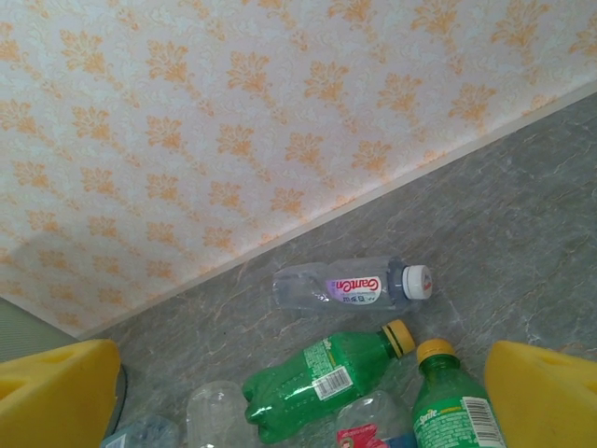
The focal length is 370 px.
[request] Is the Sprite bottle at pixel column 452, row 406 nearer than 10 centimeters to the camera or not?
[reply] No.
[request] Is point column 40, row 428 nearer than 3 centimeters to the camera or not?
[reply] No.
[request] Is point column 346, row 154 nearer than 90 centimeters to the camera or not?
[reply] Yes.
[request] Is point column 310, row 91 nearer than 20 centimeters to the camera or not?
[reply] No.
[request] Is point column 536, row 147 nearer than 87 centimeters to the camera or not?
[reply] Yes.
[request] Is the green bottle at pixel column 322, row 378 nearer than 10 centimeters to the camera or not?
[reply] No.
